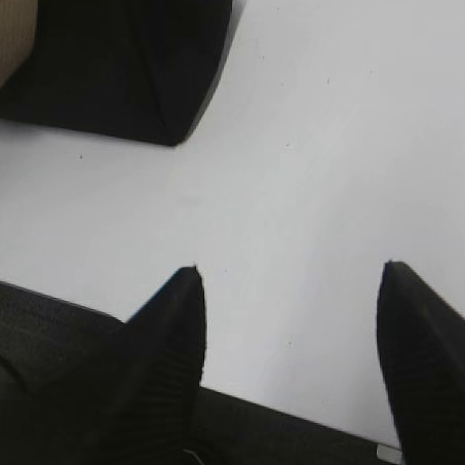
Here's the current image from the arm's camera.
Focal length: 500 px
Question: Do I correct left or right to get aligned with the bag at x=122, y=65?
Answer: left

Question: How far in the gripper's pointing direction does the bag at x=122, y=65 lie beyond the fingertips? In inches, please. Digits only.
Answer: 8.7

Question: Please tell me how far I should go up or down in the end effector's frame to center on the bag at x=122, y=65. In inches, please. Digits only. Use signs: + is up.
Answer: +0.8

